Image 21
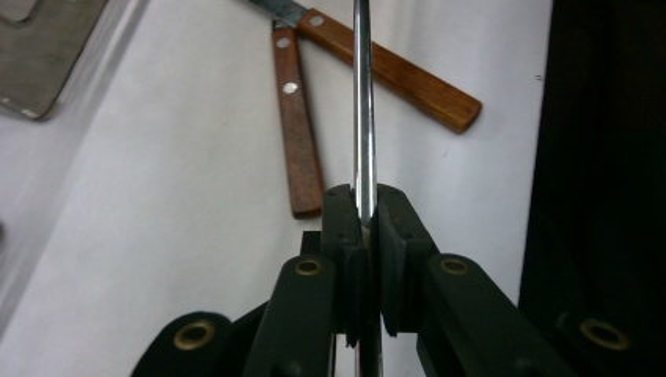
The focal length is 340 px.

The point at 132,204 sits 16.4 cm from the camera.
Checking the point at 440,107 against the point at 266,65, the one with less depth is the point at 440,107.
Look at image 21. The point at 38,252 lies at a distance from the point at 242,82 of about 12.9 cm.
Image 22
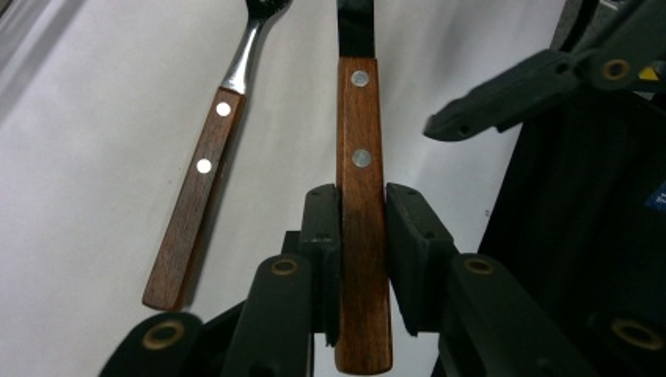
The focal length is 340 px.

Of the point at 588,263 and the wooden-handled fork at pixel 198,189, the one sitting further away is the point at 588,263.
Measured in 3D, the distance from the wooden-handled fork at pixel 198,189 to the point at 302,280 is 9.8 cm.
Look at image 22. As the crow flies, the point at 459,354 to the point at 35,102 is 19.3 cm.
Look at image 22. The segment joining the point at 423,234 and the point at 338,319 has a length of 2.6 cm.
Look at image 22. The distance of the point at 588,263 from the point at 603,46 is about 17.5 cm.
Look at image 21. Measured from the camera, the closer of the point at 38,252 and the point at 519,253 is the point at 519,253.
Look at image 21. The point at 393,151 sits 15.4 cm from the camera.
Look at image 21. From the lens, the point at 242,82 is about 17.7 cm away.
